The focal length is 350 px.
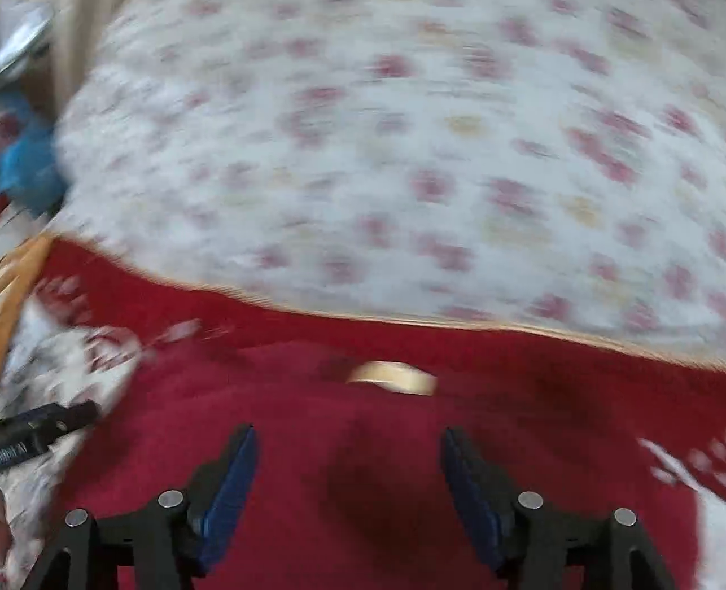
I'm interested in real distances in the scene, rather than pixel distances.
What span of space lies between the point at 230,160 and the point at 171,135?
0.447 ft

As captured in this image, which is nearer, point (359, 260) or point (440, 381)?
point (440, 381)

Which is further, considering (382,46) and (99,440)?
(382,46)

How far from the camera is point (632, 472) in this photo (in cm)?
14.0

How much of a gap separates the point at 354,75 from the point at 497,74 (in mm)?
118

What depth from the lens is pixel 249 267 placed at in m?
0.35

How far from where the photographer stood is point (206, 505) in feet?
0.22

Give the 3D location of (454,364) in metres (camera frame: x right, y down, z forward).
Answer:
(0.070, 0.052, 0.257)

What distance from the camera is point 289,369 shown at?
9.94 inches

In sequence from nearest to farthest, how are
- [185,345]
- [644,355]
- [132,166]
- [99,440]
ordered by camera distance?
[99,440]
[644,355]
[185,345]
[132,166]

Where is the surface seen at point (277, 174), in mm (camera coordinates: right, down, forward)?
(-79, -116, 309)

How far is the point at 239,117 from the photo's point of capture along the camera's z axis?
1.067ft

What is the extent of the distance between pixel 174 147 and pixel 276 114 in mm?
169

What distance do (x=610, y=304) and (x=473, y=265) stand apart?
0.12m

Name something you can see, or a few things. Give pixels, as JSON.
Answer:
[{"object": "dark red knit garment", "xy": [411, 515]}]

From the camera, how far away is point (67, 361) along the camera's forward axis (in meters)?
0.33

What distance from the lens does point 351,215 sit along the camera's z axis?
288 mm

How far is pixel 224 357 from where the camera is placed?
27.6cm
